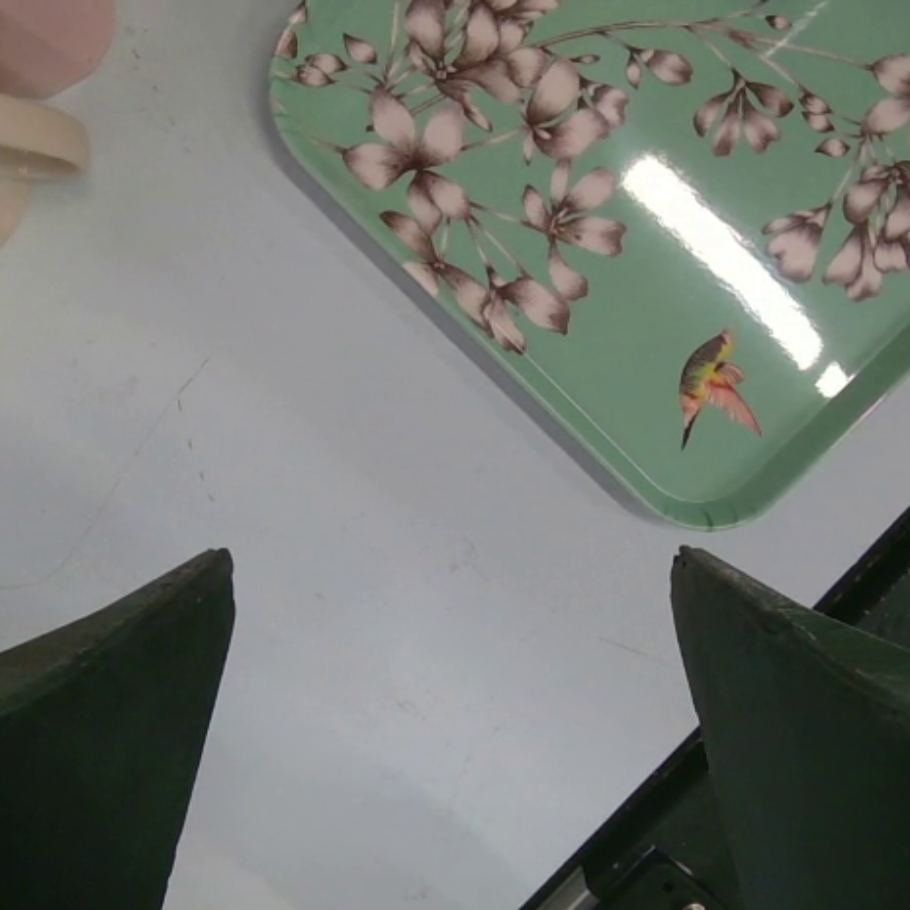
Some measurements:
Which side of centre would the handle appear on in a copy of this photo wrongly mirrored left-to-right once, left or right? right
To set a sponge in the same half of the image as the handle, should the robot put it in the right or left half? left
